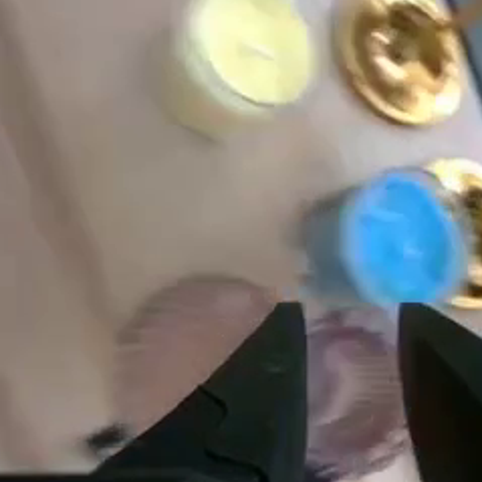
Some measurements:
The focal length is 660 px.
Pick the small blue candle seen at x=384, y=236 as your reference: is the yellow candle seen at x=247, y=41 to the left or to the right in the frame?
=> left
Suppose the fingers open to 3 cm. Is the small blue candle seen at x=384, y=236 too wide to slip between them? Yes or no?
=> Yes
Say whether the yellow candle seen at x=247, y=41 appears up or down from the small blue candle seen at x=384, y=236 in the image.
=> up
